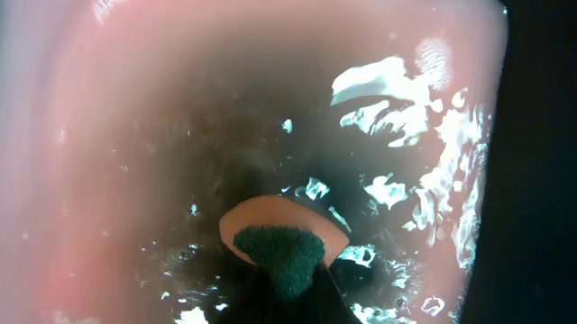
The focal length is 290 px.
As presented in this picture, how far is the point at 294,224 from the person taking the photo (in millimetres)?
84

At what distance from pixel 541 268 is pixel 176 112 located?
11.9 cm

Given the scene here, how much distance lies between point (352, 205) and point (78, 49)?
0.107 meters

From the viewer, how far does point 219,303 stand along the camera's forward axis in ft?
0.344

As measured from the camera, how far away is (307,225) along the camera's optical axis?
8.5 centimetres

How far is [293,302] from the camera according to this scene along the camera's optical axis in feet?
0.239

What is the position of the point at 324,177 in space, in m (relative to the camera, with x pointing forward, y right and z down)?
(0.101, 0.012, 0.005)

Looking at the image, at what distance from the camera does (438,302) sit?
10.5 cm

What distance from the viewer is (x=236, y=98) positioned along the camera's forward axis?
0.325 ft

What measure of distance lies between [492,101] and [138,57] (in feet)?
0.395

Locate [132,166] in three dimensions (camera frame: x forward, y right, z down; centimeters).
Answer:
(10.1, -5.5, 0.1)

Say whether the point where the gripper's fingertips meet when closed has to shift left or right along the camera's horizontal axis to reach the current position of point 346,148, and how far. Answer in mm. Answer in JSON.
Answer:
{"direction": "right", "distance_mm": 20}

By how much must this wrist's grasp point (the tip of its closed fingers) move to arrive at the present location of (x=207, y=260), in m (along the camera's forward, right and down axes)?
(0.008, -0.028, 0.001)

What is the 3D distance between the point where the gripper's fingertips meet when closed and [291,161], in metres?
0.035

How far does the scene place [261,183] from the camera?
0.101 meters

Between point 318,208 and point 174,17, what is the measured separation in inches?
3.17

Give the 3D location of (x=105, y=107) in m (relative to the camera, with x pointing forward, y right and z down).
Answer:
(0.100, -0.063, -0.019)

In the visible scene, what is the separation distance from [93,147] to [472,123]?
13.1cm

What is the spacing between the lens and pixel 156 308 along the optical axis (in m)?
0.106

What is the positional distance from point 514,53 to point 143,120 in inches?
4.86

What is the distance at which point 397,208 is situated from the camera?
0.102 meters
